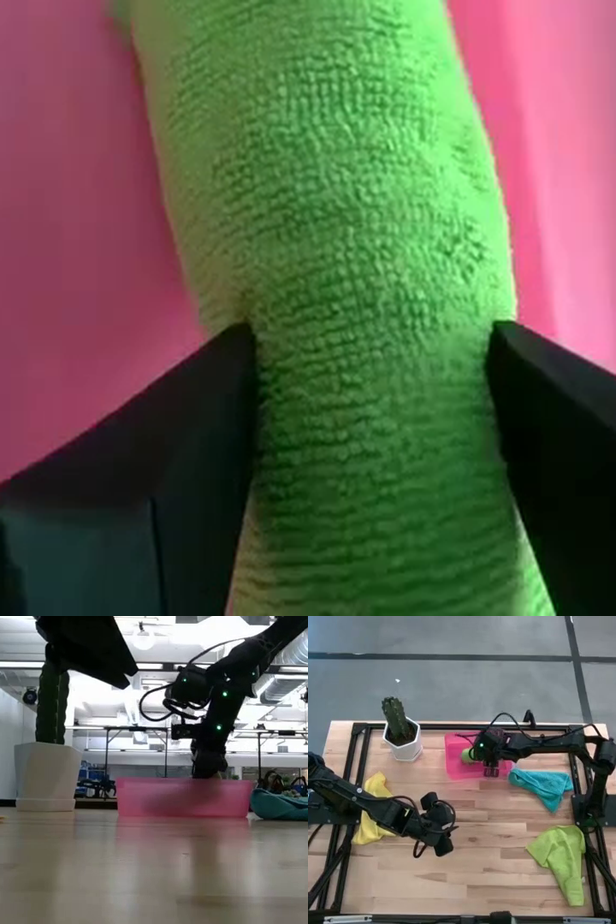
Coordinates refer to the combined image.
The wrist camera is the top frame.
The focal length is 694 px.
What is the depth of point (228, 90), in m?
0.107
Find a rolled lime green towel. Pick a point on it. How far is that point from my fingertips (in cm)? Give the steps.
Where the fingertips would meet: pixel (368, 351), depth ≈ 10.9 cm
Rolled lime green towel: pixel (324, 212), depth ≈ 9.9 cm
Ahead = object depth - fingertip depth = 9.9 - 10.9 = -1.0 cm
Right of the fingertips ≈ -0.7 cm
Down from the fingertips ≈ -2.1 cm
Distance = √(ahead² + right² + down²) = √((-1.0)² + (-0.7)² + (-2.1)²) = 2.4 cm
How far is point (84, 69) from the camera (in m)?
0.144
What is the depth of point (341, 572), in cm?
8.8
